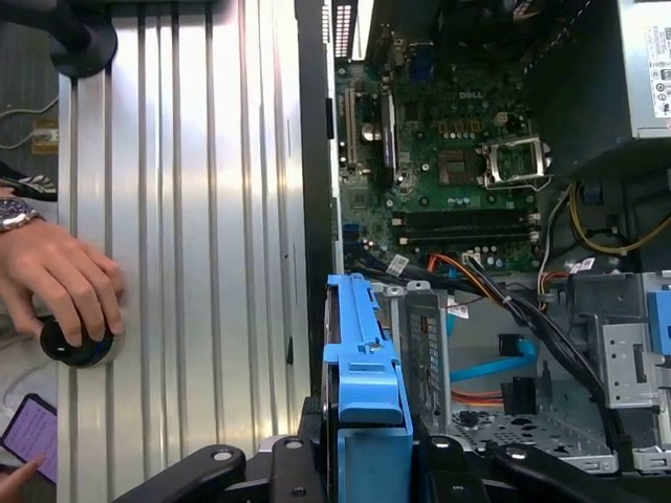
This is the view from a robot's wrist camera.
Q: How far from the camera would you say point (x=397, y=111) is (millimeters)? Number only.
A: 466
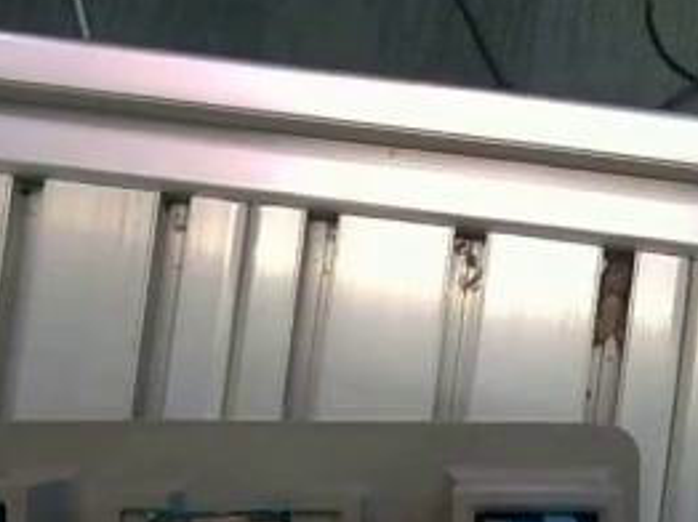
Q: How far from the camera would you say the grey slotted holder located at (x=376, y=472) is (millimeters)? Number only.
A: 268
